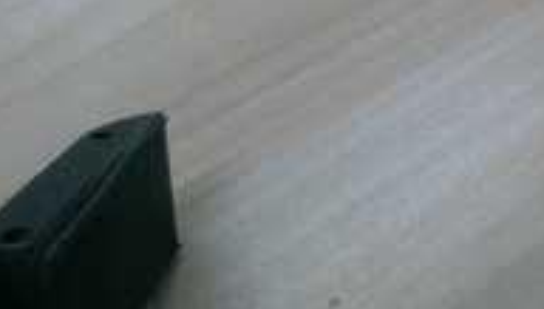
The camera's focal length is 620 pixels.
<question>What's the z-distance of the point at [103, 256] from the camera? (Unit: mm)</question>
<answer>77</answer>
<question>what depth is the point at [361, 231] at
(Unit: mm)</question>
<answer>107</answer>
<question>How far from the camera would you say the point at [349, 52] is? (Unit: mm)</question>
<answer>122</answer>
